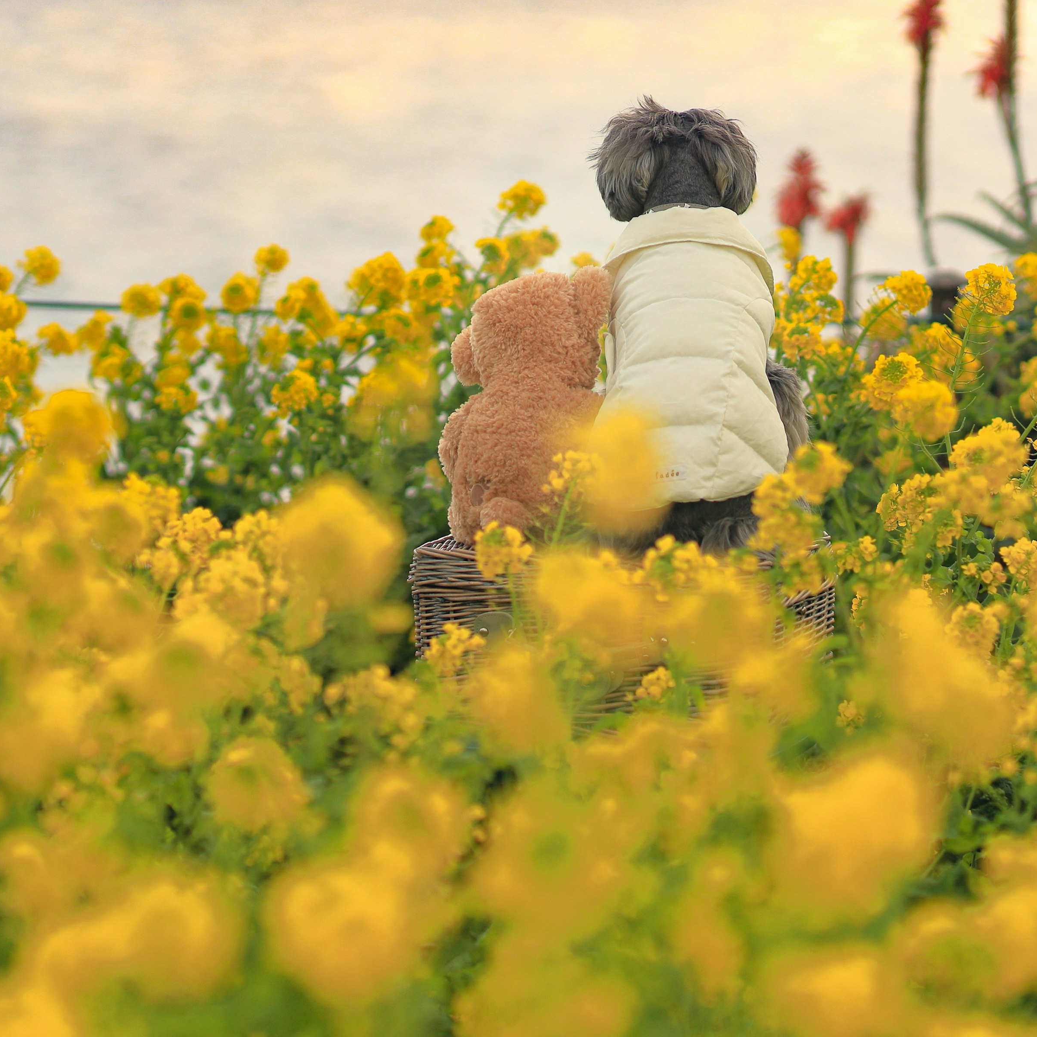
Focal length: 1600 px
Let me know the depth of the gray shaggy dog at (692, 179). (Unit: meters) 1.51 m
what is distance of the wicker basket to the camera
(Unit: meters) 1.43 m
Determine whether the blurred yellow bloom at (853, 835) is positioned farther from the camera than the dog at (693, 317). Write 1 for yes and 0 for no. 0
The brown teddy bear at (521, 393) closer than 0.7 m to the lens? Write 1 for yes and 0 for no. 0
